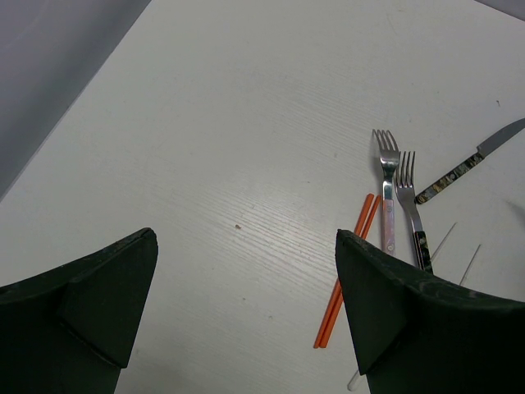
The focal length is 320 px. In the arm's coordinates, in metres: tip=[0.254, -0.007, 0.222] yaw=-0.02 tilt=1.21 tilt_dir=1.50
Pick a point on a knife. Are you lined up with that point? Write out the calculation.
Knife: at (500, 137)
Spot straight below the gripper: (228, 277)
Error right in the picture ≈ 0.358 m
Error up in the picture ≈ 0.186 m
Picture right, in the arm's axes = (cos(yaw), sin(yaw)) = (cos(-0.02), sin(-0.02)) = (1.000, -0.020)
Picture up, in the arm's axes = (-sin(yaw), cos(yaw)) = (0.020, 1.000)
Move = error right × picture right + error up × picture up = 0.358 × (1.000, -0.020) + 0.186 × (0.020, 1.000) = (0.362, 0.179) m
Goal = tip + move = (0.254, -0.007) + (0.362, 0.179) = (0.616, 0.172) m
Distance to move = √(0.362² + 0.179²) = 0.404 m
Lined up (within 0.02 m)? 0.404 ≥ 0.02, so no
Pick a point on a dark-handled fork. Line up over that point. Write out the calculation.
Dark-handled fork: at (404, 178)
Spot straight below the gripper: (228, 277)
Error right in the picture ≈ 0.213 m
Error up in the picture ≈ 0.121 m
Picture right, in the arm's axes = (cos(yaw), sin(yaw)) = (cos(-0.02), sin(-0.02)) = (1.000, -0.020)
Picture up, in the arm's axes = (-sin(yaw), cos(yaw)) = (0.020, 1.000)
Move = error right × picture right + error up × picture up = 0.213 × (1.000, -0.020) + 0.121 × (0.020, 1.000) = (0.215, 0.117) m
Goal = tip + move = (0.254, -0.007) + (0.215, 0.117) = (0.469, 0.110) m
Distance to move = √(0.215² + 0.117²) = 0.245 m
Lined up before the move (within 0.02 m)? 0.245 ≥ 0.02, so no
